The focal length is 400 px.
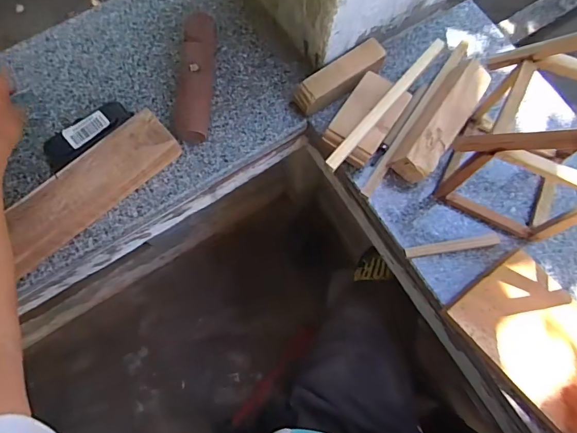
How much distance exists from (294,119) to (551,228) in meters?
0.310

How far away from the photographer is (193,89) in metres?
0.471

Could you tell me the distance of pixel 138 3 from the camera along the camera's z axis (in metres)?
0.538

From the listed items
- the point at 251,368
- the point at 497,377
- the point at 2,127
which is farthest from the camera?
the point at 251,368

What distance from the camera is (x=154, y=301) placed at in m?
1.034

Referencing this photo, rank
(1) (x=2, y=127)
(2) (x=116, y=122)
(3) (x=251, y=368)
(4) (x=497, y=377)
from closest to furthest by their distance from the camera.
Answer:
(1) (x=2, y=127), (4) (x=497, y=377), (2) (x=116, y=122), (3) (x=251, y=368)

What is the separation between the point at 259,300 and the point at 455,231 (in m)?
0.674

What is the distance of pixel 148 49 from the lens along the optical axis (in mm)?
521

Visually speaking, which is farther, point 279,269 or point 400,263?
point 279,269

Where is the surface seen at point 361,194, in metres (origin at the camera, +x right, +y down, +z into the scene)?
(0.087, -0.026, 0.474)

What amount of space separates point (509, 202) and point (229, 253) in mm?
727

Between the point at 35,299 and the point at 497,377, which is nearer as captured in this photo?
the point at 497,377

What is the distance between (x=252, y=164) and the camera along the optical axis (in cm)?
50.9

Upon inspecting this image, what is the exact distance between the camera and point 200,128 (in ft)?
1.542

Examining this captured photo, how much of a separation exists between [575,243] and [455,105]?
0.213 metres

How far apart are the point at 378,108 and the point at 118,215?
32.3 centimetres

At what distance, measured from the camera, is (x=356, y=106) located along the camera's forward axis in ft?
1.499

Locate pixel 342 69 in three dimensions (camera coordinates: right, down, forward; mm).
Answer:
(65, -176, 477)

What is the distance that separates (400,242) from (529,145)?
6.95 inches

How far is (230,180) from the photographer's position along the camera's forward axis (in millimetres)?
516

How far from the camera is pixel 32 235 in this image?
0.423m

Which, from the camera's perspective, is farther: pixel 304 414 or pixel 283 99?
pixel 283 99

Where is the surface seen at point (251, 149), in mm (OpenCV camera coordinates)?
(-46, -82, 485)
